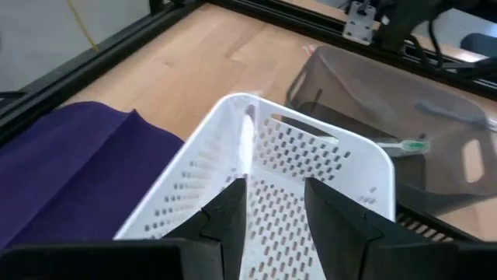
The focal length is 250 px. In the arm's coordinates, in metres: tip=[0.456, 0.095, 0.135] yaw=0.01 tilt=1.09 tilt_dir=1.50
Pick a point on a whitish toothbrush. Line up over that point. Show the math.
Whitish toothbrush: at (245, 148)
Where the gripper would land: (236, 271)
Gap right in the picture ≈ -0.004 m
Gap up in the picture ≈ 0.073 m
Picture right, in the arm's axes = (cos(yaw), sin(yaw)) = (cos(0.01), sin(0.01)) = (1.000, 0.010)
Picture up, in the arm's axes = (-sin(yaw), cos(yaw)) = (-0.010, 1.000)
Move = gap right × picture right + gap up × picture up = -0.004 × (1.000, 0.010) + 0.073 × (-0.010, 1.000) = (-0.005, 0.073) m
Target = tip + move = (0.456, 0.095) + (-0.005, 0.073) = (0.451, 0.168) m
Distance to move = √((-0.005)² + 0.073²) = 0.073 m
Lined up already (within 0.02 m)? 0.073 ≥ 0.02, so no
